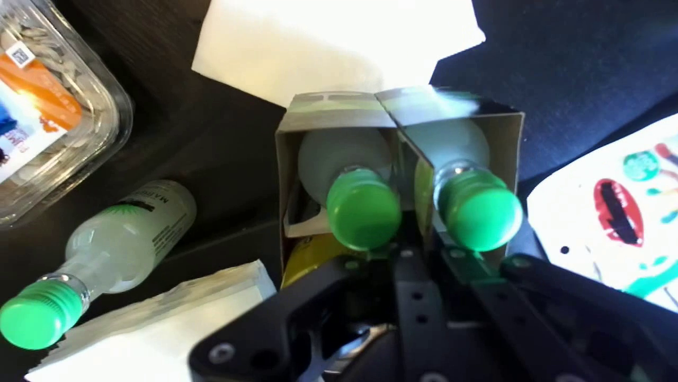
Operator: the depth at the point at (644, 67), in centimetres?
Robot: 31.6 centimetres.
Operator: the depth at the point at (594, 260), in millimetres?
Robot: 349 millimetres.
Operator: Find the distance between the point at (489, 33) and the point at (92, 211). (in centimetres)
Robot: 35.0 centimetres.
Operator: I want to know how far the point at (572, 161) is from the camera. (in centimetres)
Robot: 33.4 centimetres.
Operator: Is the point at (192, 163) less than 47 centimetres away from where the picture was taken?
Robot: Yes.
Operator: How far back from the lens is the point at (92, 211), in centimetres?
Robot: 32.1 centimetres.
